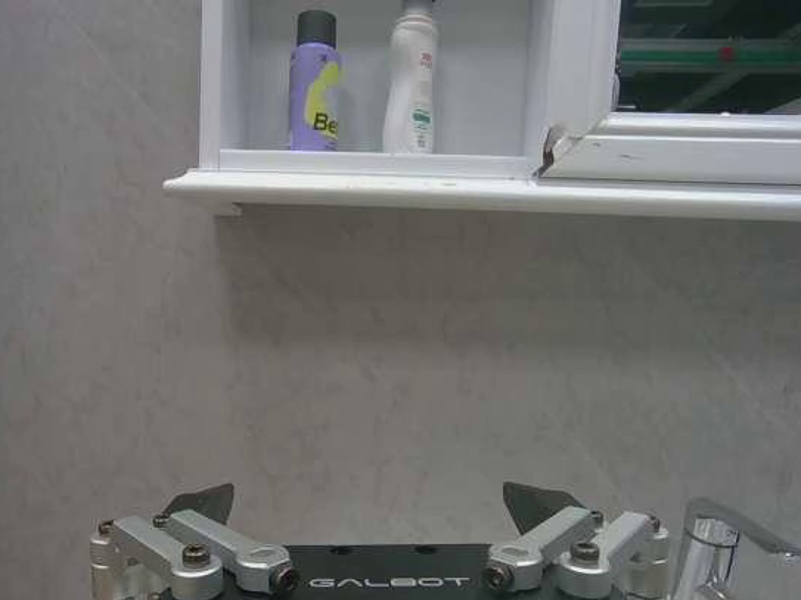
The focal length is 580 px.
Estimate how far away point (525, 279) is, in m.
0.571
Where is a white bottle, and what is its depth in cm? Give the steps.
Position in the image: (407, 124)
Endpoints: (391, 75), (433, 77)
Size in the image = √((433 − 391)² + (77 − 75)²) = 42 px
Actual size ≈ 3.6 cm
Depth = focal length × actual size ÷ size in the image = 580 × 3.6 ÷ 42 = 49.7 cm
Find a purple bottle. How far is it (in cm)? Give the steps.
Position in the image: (316, 59)
Endpoints: (291, 80), (340, 82)
Size in the image = √((340 − 291)² + (82 − 80)²) = 49 px
Actual size ≈ 4.4 cm
Depth = focal length × actual size ÷ size in the image = 580 × 4.4 ÷ 49 = 52.1 cm
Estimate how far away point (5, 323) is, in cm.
62.6
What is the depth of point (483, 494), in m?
0.599
